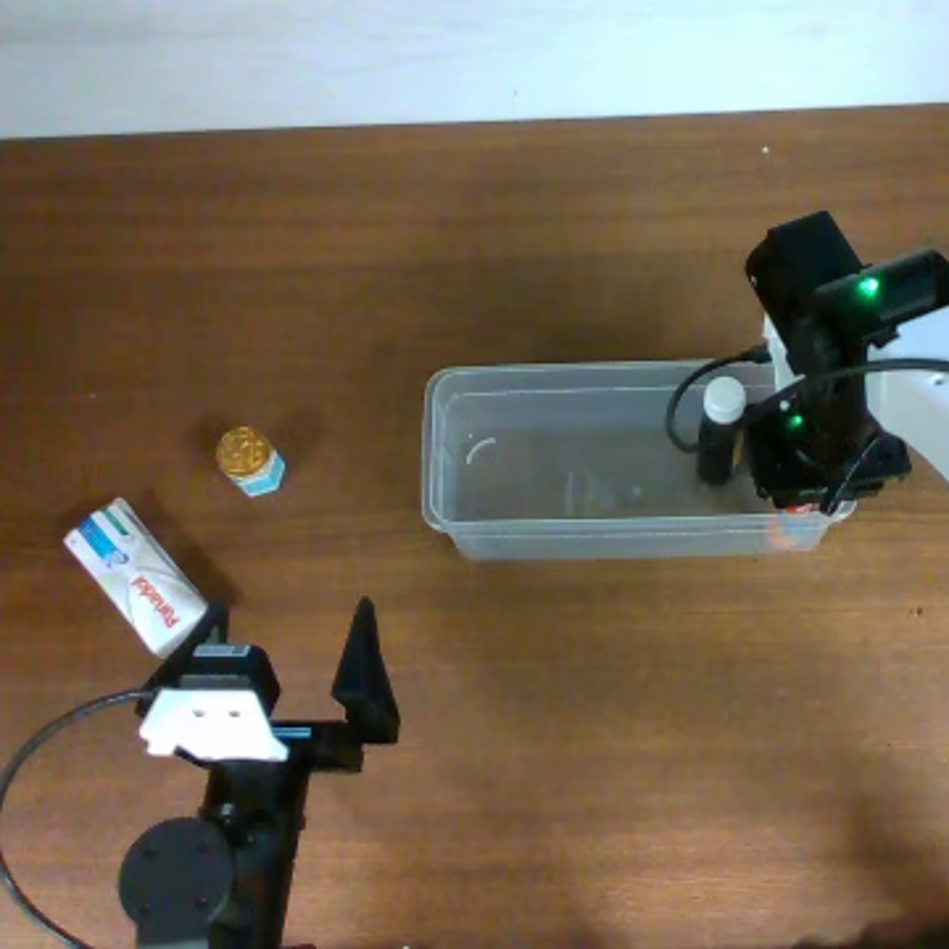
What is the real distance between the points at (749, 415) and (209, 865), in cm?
41.6
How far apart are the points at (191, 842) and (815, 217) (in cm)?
47.9
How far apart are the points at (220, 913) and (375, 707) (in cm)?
15.0
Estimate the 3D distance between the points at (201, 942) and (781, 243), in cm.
48.0
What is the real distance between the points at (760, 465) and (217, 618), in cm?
36.1
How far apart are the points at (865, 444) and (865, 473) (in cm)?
4.7
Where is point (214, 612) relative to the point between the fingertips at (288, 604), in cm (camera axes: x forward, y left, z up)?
0.0, 4.7, -0.5
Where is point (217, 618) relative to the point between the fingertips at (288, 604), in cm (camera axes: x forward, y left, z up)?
0.4, 4.7, -0.9
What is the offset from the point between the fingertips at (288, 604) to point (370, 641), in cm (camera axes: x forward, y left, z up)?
-1.4, -5.5, -2.1
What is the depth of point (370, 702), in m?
0.703
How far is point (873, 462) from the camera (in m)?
0.782
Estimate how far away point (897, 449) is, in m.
0.787
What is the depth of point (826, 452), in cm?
74.0
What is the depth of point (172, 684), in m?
0.718
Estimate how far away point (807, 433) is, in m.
0.738
